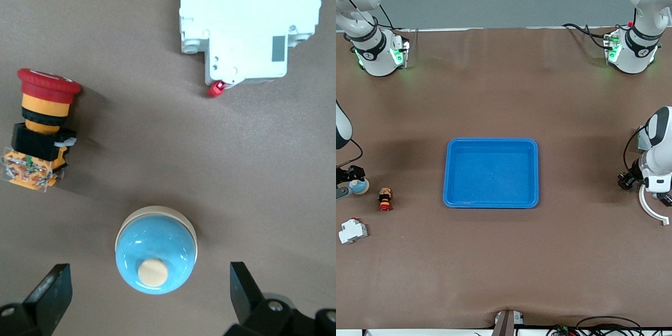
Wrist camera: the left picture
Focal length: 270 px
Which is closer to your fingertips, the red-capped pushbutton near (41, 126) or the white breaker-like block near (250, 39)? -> the red-capped pushbutton
